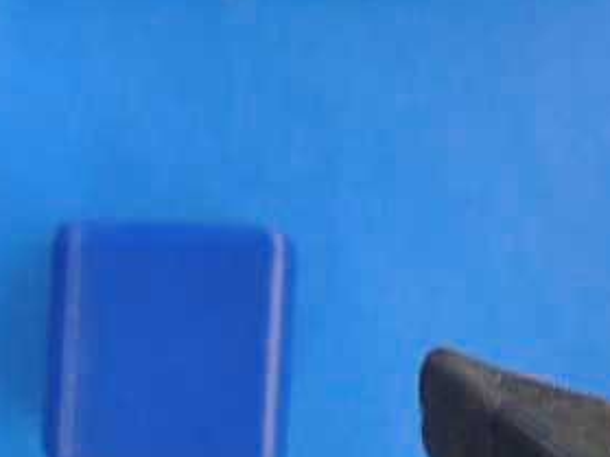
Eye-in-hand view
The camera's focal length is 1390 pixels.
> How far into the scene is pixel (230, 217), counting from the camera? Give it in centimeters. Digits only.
26.0
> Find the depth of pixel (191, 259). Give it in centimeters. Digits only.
22.2
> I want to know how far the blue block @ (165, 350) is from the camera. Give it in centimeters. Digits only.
21.9
